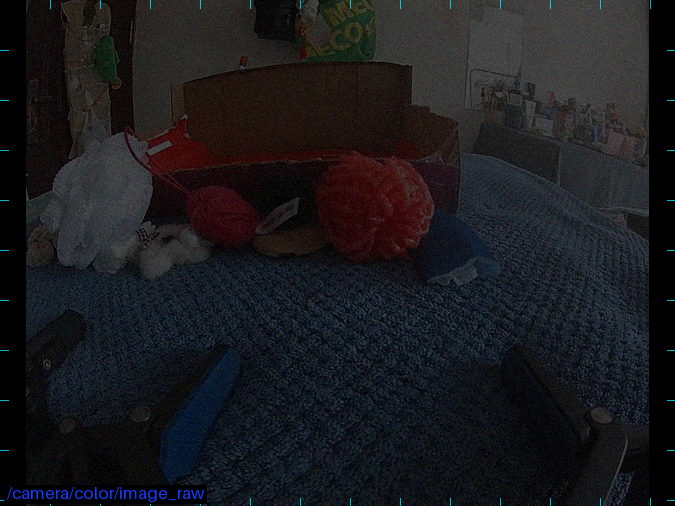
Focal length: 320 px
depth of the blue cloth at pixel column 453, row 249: 15.2 cm
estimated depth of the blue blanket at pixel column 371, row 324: 12.4 cm
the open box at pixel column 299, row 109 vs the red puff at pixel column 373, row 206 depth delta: 28.6 cm
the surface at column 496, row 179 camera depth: 33.9 cm
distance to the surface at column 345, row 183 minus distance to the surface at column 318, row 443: 8.3 cm
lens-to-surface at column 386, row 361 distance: 10.5 cm
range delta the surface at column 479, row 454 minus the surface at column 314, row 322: -5.8 cm
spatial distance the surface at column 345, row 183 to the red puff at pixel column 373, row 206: 2.5 cm
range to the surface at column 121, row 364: 9.9 cm
